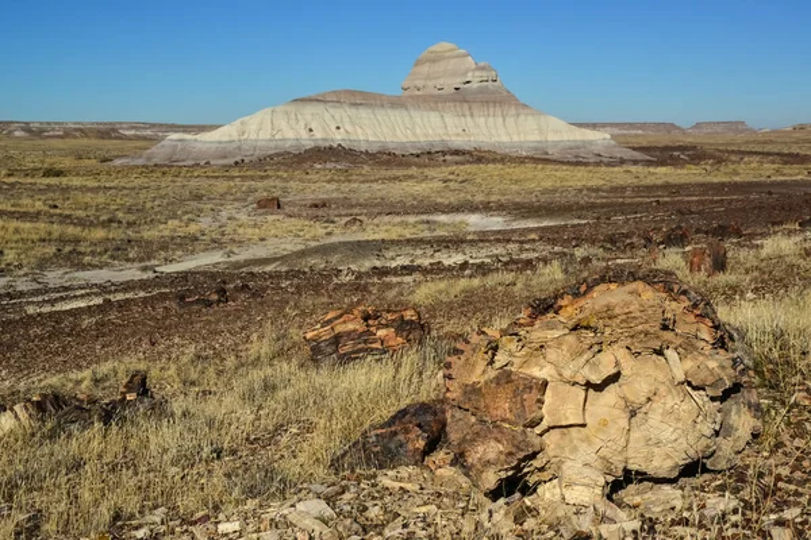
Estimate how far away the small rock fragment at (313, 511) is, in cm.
377.7
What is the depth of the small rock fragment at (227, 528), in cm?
368.0
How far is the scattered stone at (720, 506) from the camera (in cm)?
333.4
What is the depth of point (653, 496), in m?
3.56
